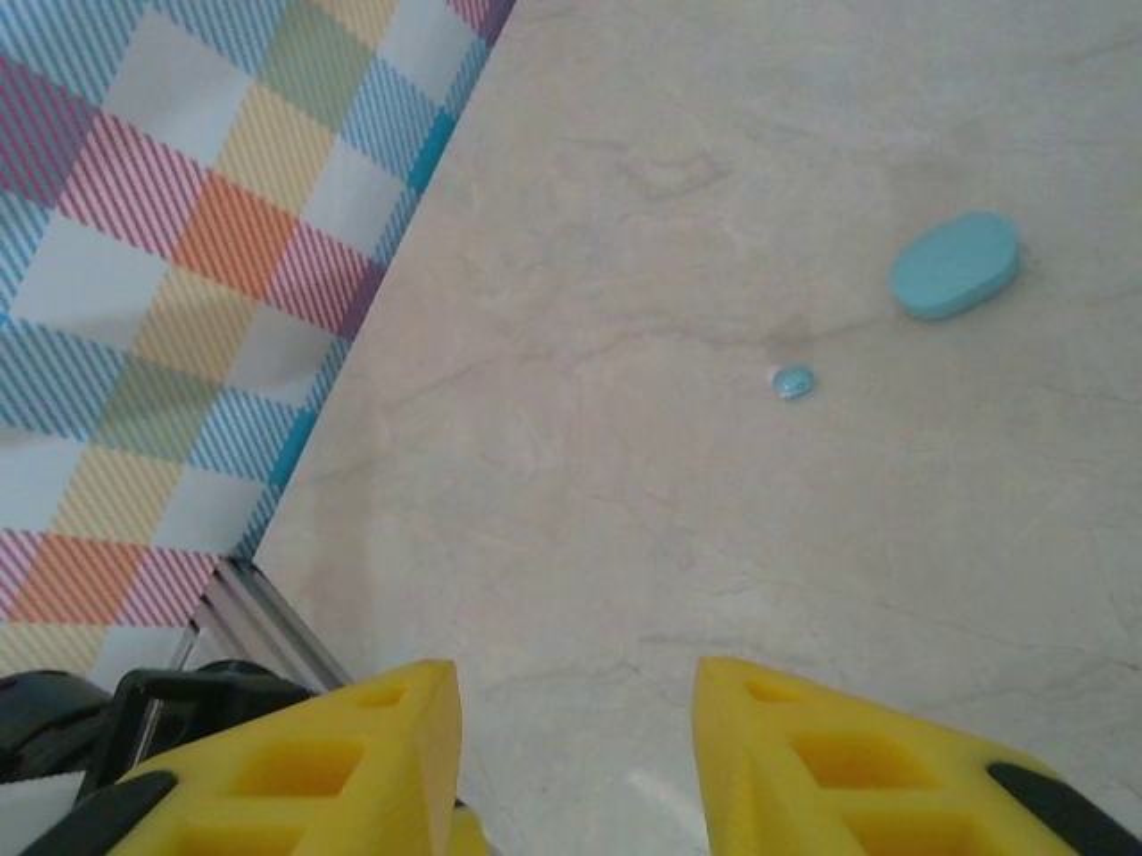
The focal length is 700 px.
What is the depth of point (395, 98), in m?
0.696
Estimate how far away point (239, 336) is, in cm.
66.8
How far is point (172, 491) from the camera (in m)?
0.672
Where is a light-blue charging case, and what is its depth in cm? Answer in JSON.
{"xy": [960, 263], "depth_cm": 34.4}
